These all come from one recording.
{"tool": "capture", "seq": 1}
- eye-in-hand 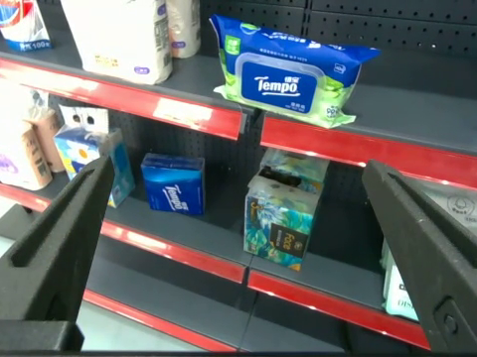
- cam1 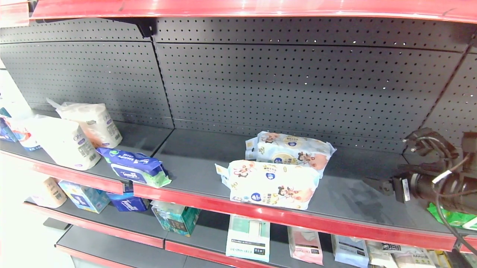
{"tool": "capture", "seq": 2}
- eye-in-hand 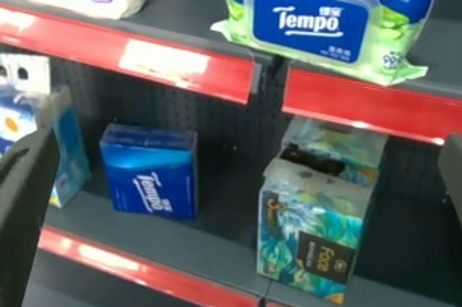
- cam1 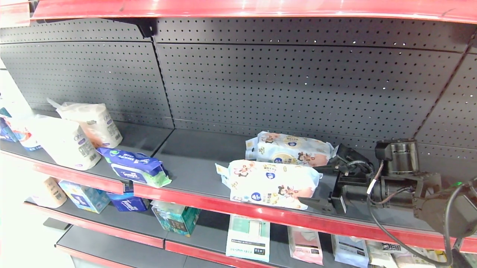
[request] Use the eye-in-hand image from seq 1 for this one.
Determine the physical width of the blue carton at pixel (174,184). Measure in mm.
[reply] 151 mm
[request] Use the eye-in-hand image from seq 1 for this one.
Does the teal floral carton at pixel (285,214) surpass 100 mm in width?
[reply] yes
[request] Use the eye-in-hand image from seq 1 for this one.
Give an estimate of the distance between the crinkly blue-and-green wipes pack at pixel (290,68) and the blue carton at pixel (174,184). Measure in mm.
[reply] 474 mm
